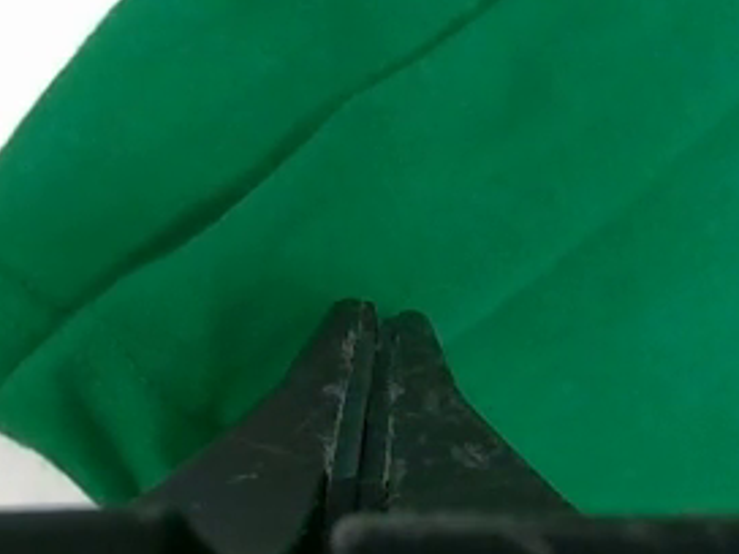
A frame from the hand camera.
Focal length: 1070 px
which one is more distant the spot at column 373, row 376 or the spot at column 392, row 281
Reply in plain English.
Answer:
Given the spot at column 373, row 376 and the spot at column 392, row 281, the farther one from the lens is the spot at column 392, row 281.
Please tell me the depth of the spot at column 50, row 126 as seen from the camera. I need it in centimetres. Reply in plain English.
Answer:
The camera's distance to the spot at column 50, row 126 comes out to 15.6 cm.
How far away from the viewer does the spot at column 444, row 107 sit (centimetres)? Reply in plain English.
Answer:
The spot at column 444, row 107 has a depth from the camera of 15.4 cm.
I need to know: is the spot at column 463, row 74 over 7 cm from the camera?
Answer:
Yes
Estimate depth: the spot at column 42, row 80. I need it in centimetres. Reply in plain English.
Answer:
The camera is separated from the spot at column 42, row 80 by 15.9 cm.
